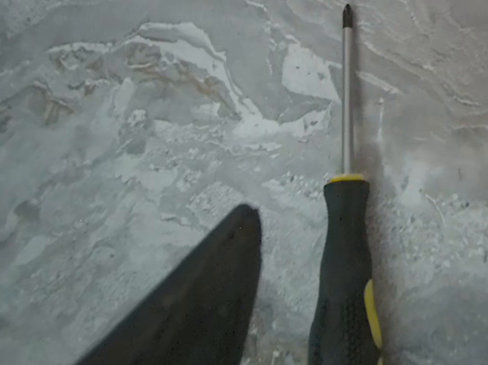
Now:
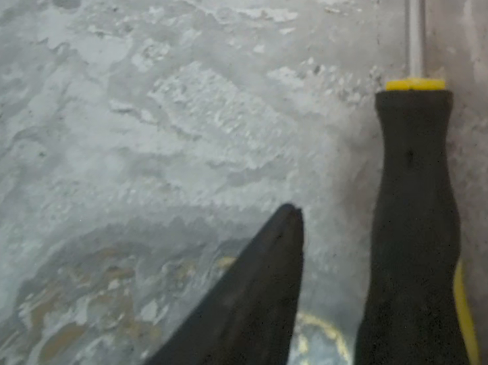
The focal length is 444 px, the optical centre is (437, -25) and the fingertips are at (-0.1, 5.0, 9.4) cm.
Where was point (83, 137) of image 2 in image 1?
[141, 240]
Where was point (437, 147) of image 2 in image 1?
[358, 214]
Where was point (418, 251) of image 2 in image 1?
[343, 269]
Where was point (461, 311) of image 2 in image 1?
[369, 311]
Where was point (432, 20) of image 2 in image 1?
[359, 141]
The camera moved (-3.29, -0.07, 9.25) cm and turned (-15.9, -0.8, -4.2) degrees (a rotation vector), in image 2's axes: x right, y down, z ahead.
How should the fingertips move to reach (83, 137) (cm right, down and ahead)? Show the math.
Same point in image 1: (141, 240)
Lens distortion: small
Corrected for the turn = (141, 240) rotated by (15.9, 0.8, 4.2) degrees = (168, 73)
Parallax in x = 168 - 83 = 85 px
Pixels from centre = 168 - 437 = -269 px
Depth = (focal length * move right - pixels from centre * move ahead) / parallax = (444 * (-3.29) - (-269) * 9.25) / 85 = (-1460.76 - (-2488.25)) / 85 = 1027.49 / 85 = 12.1 cm
Right of the camera: about -9.6 cm
Down from the camera: about 4.2 cm
Offset = (right, down, depth) - fingertips = (-9.6, 4.2, 12.1) - (-0.1, 5.0, 9.4) = (-9.5, -0.8, 2.7) cm
If I closed now, would that point be between the fingertips? no
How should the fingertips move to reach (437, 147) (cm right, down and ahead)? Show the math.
Same point in image 1: (358, 214)
Lens distortion: small, but non-square pixels can throw off triangulation
Depth by eye: about 9.6 cm
Right of the camera: about 0.0 cm
Down from the camera: about 3.5 cm
Offset = (right, down, depth) - fingertips = (0.0, 3.5, 9.6) - (-0.1, 5.0, 9.4) = (0.1, -1.5, 0.2) cm
If I closed now, would that point be between the fingertips? maybe
